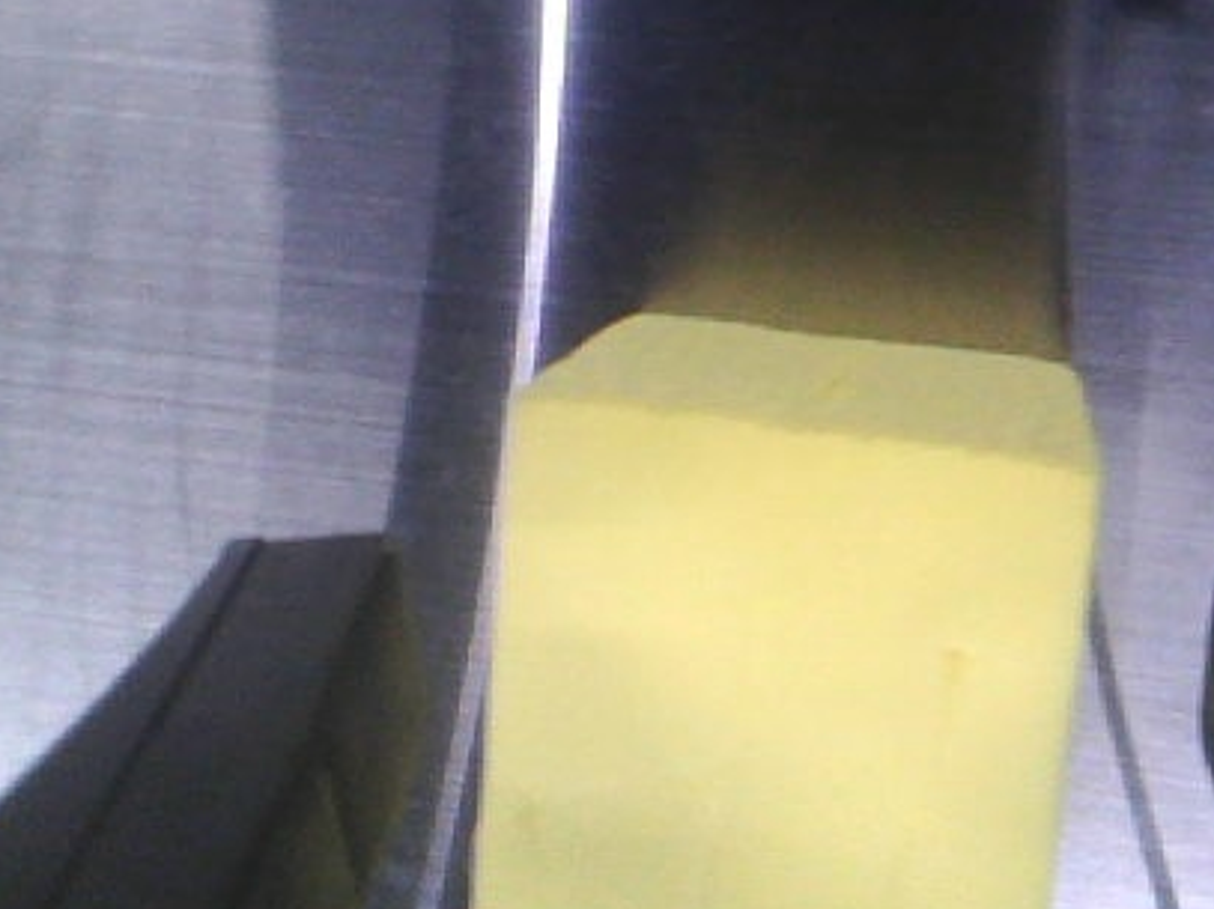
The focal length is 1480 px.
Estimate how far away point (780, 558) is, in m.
0.140
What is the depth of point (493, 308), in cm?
20.0
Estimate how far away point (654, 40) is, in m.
0.193
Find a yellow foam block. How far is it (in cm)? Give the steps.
Position in the image: (794, 588)
Opposite edges: (497, 658), (1070, 706)
Size in the image = sqrt((1070 - 497)^2 + (706 - 658)^2) = 575 px
Physical size: about 5.4 cm
Distance = focal length * physical size / size in the image = 1480 * 5.4 / 575 = 13.9 cm
